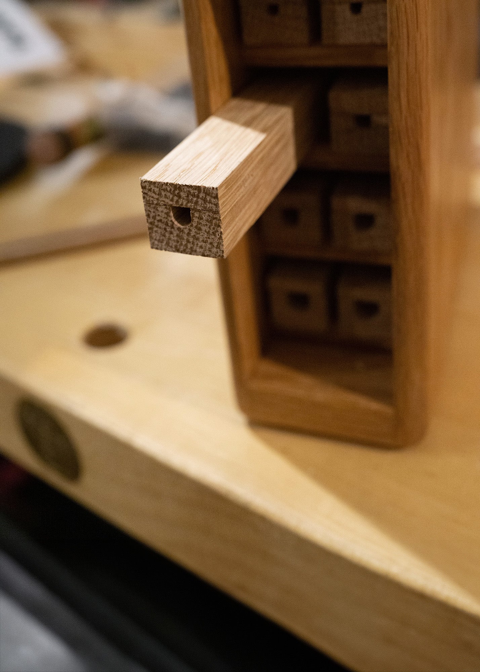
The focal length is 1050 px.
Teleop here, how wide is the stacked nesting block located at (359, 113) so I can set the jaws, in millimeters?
It measures about 18 mm.
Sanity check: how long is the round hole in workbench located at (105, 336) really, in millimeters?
My estimate is 19 mm.
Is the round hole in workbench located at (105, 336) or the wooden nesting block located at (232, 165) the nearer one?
Closer: the wooden nesting block
